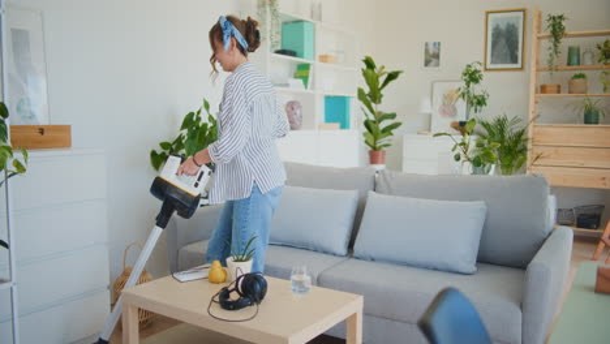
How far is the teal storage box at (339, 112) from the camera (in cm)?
566.8
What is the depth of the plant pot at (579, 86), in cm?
525.8
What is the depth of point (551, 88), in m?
5.410
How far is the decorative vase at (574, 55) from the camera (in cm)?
532.0
